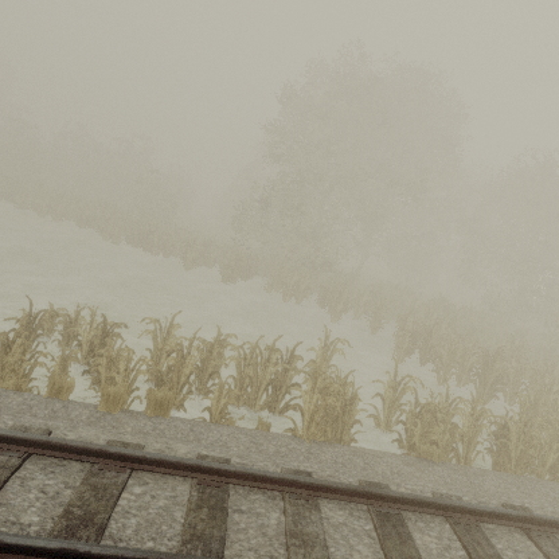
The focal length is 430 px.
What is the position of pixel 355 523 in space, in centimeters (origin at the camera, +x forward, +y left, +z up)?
(592, -104, -316)

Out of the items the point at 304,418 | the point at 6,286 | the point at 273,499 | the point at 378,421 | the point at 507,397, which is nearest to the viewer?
the point at 273,499

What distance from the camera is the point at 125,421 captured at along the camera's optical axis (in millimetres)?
7354

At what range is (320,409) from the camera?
27.1 feet

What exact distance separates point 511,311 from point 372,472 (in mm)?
23419

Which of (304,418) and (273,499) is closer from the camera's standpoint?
(273,499)

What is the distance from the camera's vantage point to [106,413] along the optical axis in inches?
294

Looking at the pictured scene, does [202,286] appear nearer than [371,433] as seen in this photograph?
No

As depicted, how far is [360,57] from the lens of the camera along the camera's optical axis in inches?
934

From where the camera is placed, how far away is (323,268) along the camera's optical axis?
80.3 feet

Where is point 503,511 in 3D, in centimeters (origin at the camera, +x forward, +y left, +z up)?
(647, -335, -340)

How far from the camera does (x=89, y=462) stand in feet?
19.7

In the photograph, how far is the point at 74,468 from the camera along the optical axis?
19.2 feet

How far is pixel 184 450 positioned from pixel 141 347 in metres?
6.77

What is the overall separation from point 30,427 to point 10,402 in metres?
1.15

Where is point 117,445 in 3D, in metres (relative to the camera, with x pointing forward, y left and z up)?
(6.36, 2.15, -2.21)

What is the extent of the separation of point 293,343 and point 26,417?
406 inches

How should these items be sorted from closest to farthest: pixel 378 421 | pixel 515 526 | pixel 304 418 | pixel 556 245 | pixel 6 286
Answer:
1. pixel 515 526
2. pixel 304 418
3. pixel 378 421
4. pixel 6 286
5. pixel 556 245

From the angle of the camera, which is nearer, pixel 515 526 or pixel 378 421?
pixel 515 526

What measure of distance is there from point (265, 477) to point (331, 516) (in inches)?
39.0

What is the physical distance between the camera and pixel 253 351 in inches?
383
